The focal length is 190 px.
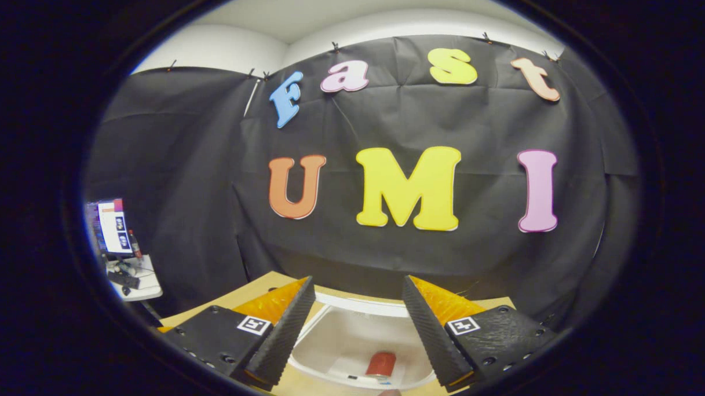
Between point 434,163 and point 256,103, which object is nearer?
point 434,163

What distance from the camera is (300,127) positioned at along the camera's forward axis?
2.536 feet

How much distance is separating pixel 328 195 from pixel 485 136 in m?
0.615

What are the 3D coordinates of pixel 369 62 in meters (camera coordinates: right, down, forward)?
(0.066, -0.704, 0.624)

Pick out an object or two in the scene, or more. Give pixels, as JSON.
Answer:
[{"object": "pop can", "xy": [381, 363]}]

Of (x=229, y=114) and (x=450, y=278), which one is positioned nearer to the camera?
(x=450, y=278)

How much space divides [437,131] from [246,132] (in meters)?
1.041

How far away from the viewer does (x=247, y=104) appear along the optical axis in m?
0.955

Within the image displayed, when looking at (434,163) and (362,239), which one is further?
(362,239)

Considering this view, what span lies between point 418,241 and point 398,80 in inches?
27.40

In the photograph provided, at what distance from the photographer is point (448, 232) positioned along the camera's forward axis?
519 mm

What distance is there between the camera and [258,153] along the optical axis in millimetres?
889

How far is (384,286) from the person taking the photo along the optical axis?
0.621m

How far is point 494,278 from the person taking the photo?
1.437 feet

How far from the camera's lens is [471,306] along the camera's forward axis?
7.5cm

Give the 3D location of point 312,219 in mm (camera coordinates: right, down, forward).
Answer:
(-163, 97, 735)

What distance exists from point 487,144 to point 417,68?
0.443m

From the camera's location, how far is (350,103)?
0.664m
